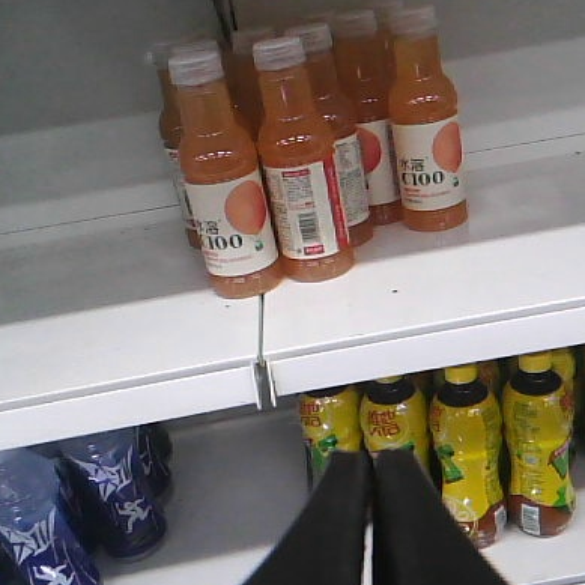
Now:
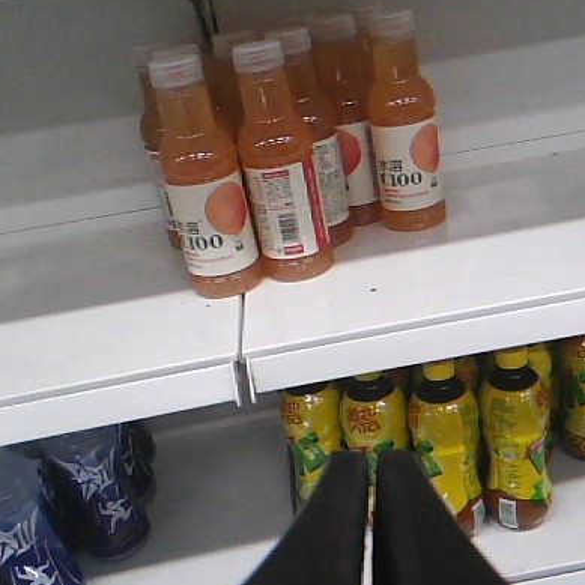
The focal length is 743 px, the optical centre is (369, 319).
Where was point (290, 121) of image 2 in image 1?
[311, 119]
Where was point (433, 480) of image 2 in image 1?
[453, 484]
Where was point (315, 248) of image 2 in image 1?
[335, 249]
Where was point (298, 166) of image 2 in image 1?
[319, 164]
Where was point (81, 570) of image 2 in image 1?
[99, 570]
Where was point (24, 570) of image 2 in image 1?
[42, 570]
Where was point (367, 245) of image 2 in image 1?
[388, 246]
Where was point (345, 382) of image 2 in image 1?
[365, 385]
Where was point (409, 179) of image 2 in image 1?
[431, 179]
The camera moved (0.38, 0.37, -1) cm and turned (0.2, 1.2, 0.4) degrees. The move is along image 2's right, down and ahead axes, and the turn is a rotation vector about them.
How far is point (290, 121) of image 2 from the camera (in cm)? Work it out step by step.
Same point in image 1: (311, 119)
Lens distortion: small
Corrected for the turn = (311, 119) rotated by (-0.2, -1.2, -0.4) degrees = (294, 122)
Parallax in x = 294 − 290 = 4 px, too small to triangulate
Estimated depth ≈ 61.3 cm
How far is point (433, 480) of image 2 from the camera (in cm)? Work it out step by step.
Same point in image 1: (453, 484)
Lens distortion: small
Corrected for the turn = (453, 484) rotated by (-0.2, -1.2, -0.4) degrees = (438, 486)
Parallax in y = 486 − 480 = 6 px, too small to triangulate
Estimated depth ≈ 72.5 cm
